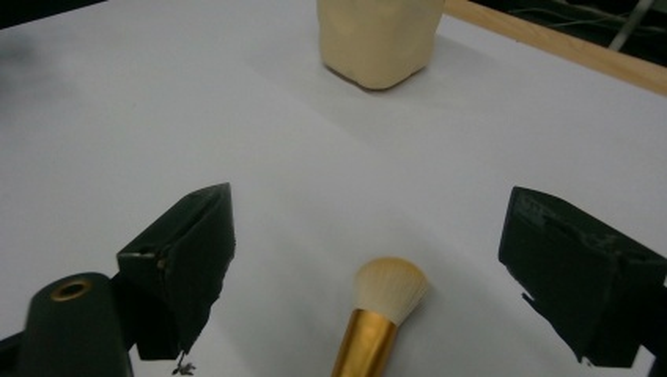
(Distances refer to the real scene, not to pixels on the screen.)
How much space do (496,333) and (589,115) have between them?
0.208 meters

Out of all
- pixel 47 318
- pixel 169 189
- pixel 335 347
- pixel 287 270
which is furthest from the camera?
pixel 169 189

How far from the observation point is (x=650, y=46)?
1.469m

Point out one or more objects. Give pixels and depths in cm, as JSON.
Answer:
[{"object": "brush", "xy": [378, 313], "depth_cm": 15.8}]

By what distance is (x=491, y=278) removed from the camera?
0.187 m

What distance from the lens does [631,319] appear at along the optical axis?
6.3cm

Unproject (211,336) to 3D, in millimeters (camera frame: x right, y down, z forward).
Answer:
(-60, 74, 169)

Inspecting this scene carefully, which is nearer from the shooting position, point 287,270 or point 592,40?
point 287,270

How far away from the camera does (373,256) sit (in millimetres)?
196

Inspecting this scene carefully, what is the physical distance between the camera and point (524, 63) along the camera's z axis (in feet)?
1.050

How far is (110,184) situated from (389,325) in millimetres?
203

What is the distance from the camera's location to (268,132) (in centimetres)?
26.3

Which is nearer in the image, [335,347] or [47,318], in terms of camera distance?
[47,318]

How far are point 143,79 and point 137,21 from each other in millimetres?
125

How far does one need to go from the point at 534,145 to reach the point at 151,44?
1.207ft

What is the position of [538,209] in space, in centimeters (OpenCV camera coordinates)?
(4.7, 0.5, 7.7)

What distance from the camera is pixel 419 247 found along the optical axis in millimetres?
199

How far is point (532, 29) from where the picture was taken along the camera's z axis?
0.406 metres
